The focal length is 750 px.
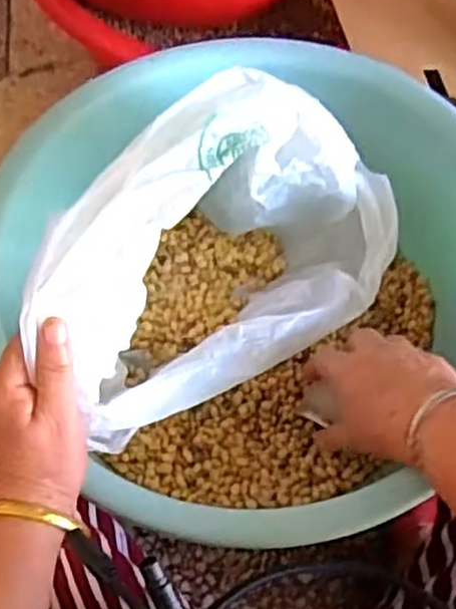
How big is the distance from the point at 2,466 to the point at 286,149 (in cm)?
29.1

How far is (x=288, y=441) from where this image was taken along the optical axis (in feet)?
1.87

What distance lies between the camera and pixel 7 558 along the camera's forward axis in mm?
365

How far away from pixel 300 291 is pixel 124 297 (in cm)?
18.6

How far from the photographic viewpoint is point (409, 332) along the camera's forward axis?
2.108ft

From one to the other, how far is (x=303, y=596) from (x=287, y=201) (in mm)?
507

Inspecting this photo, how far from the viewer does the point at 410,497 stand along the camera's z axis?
0.43 m

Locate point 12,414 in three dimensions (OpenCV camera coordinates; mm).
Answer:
(-115, 60, 389)

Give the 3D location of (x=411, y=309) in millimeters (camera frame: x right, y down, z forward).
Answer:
(154, 8, 646)

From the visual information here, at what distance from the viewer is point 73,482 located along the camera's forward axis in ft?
1.31

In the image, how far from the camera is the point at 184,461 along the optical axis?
536mm

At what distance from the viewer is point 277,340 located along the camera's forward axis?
0.52 meters

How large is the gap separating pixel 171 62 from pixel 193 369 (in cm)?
25.2

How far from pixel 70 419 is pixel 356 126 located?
361 mm

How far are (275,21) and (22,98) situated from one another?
1.306ft

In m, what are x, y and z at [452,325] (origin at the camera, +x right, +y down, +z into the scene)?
(0.178, 0.020, 0.609)

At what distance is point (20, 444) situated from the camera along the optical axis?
38.6 cm

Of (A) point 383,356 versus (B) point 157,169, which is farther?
(A) point 383,356

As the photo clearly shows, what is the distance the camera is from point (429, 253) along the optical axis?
2.078 feet
